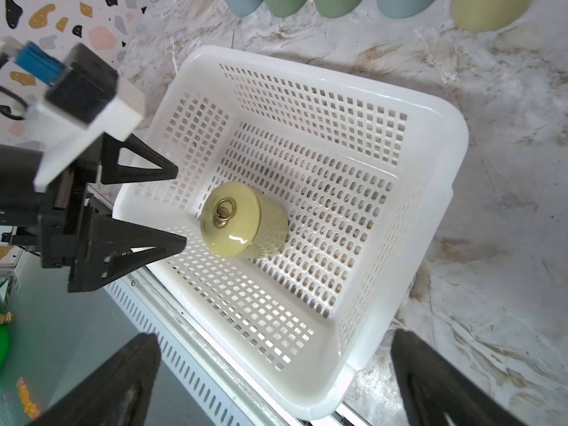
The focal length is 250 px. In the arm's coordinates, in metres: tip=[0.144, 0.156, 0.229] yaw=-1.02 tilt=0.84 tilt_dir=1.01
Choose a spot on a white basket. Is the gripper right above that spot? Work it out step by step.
White basket: at (352, 147)
Going straight down, the gripper lands at: (353, 304)
Error right in the picture ≈ 0.005 m
Error up in the picture ≈ 0.167 m
Picture right, in the arm's axes = (cos(yaw), sin(yaw)) = (cos(-1.02), sin(-1.02)) = (0.523, -0.852)
Picture up, in the arm's axes = (-sin(yaw), cos(yaw)) = (0.852, 0.523)
Move = error right × picture right + error up × picture up = 0.005 × (0.523, -0.852) + 0.167 × (0.852, 0.523) = (0.145, 0.083) m
New position = tip + move = (0.144, 0.156) + (0.145, 0.083) = (0.289, 0.239) m
Distance to move = √(0.145² + 0.083²) = 0.167 m
Lined up (within 0.02 m)? 0.167 ≥ 0.02, so no
